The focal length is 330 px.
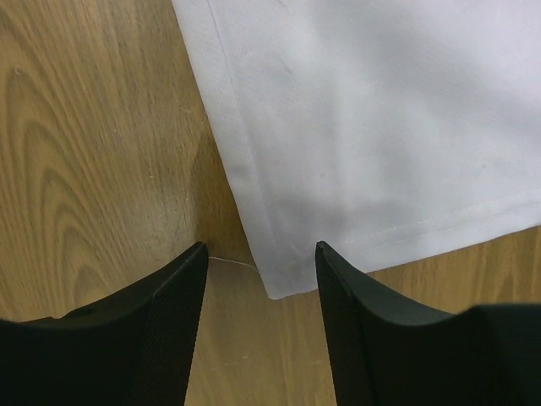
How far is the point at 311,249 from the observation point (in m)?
0.158

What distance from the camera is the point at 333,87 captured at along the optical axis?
133 mm

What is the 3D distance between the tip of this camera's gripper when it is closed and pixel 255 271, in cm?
1.8

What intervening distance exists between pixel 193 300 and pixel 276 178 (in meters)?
0.061

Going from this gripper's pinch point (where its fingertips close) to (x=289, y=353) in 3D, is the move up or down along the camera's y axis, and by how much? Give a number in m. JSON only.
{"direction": "down", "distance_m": 0.062}

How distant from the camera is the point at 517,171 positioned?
0.149m

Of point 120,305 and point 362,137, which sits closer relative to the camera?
point 120,305

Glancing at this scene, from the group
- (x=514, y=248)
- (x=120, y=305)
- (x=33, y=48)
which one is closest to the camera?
(x=120, y=305)

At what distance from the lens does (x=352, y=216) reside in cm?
15.3

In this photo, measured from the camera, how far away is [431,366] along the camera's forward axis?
4.9cm

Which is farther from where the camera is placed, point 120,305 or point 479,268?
point 479,268

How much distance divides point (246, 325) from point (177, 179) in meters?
0.084

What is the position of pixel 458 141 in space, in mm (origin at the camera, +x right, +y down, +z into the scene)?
(81, -27, 143)

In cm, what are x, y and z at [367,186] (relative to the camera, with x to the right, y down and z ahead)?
(4.2, -0.8, 14.9)

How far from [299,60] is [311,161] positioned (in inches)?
1.62

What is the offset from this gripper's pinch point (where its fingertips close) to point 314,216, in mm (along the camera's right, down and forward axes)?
(25, -14, 4)

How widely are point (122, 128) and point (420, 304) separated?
12.5 centimetres

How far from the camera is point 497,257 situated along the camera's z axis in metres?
0.167

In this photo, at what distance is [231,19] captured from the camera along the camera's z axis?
12.3 centimetres

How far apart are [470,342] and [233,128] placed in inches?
4.57

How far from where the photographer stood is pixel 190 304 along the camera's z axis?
121 mm

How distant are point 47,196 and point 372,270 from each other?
153 millimetres

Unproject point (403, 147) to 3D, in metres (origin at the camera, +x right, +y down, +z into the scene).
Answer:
(0.057, -0.025, 0.143)

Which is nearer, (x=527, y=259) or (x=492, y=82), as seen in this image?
(x=492, y=82)

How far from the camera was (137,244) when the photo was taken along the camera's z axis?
0.504ft

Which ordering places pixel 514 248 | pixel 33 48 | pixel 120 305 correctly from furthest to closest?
pixel 514 248 → pixel 33 48 → pixel 120 305

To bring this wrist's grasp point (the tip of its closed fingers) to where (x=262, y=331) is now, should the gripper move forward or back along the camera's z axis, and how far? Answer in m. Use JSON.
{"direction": "forward", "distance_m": 0.025}
